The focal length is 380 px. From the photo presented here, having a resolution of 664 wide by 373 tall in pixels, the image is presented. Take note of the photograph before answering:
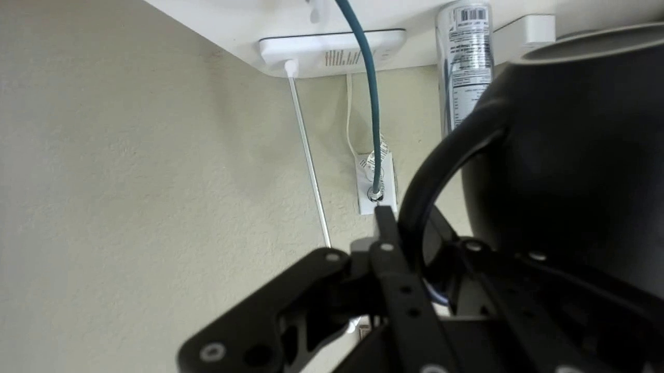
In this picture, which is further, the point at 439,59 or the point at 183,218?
the point at 183,218

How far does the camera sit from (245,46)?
475 mm

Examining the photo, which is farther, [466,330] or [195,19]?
[195,19]

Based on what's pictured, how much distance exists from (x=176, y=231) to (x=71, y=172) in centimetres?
23.9

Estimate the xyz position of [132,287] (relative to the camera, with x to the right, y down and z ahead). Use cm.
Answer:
(-41.0, 20.2, 76.9)

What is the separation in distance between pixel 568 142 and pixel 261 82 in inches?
25.75

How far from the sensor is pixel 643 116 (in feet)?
0.343

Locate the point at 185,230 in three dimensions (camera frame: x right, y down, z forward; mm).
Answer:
(-293, 83, 749)

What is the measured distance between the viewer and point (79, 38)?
2.379ft

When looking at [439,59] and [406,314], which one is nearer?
[406,314]

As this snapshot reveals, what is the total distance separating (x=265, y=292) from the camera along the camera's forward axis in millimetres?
103

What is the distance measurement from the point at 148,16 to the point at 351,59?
0.446 meters

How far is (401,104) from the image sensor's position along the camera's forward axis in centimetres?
68.6

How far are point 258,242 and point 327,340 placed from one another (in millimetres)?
643

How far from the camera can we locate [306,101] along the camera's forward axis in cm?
70.4

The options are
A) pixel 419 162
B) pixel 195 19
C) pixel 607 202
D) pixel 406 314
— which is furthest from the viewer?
pixel 419 162

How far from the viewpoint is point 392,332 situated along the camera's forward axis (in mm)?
81

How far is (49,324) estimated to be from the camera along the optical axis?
0.794 m

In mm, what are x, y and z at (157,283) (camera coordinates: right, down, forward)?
(-355, 192, 763)

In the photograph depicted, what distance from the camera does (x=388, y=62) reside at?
619 millimetres

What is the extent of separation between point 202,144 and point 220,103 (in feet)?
0.281

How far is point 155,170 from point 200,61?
22.6 cm

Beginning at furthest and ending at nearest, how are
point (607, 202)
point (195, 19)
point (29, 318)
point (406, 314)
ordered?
point (29, 318)
point (195, 19)
point (607, 202)
point (406, 314)
